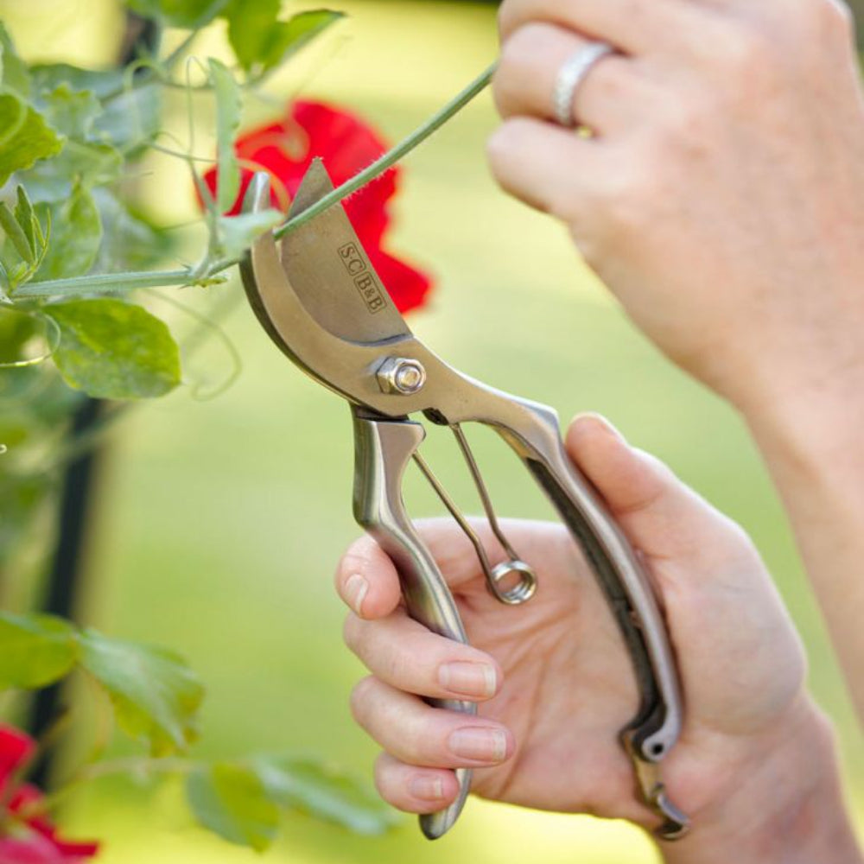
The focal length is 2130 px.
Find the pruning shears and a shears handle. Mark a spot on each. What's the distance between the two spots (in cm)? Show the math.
Pruning shears: pixel (407, 384), depth ≈ 53.9 cm
Shears handle: pixel (408, 556), depth ≈ 56.0 cm
Gap in the image plane ≈ 4.5 cm
Depth gap = 56.0 - 53.9 = 2.1 cm
Distance = sqrt(gap in the image plane^2 + depth gap^2) = sqrt(4.5^2 + 2.1^2) = 5.0 cm
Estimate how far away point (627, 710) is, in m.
0.688
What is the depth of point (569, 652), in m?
0.691
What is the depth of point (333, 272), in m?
0.520
